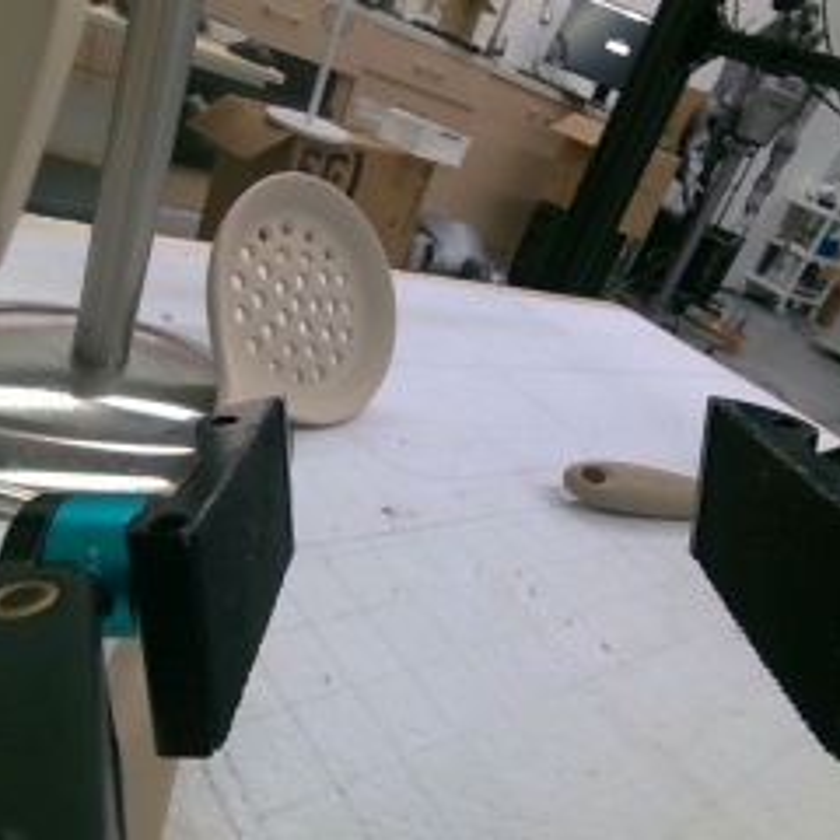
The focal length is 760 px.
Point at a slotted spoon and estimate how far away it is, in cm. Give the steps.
Position in the image: (306, 316)
Opposite edges: (301, 173), (301, 421)
Apparent size = 421 - 173 = 248 px
Real size ~ 10.2 cm
Distance = focal length * real size / apparent size = 760 * 10.2 / 248 = 31.3 cm
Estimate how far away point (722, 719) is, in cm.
24.6
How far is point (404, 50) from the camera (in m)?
2.808
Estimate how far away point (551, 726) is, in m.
0.215
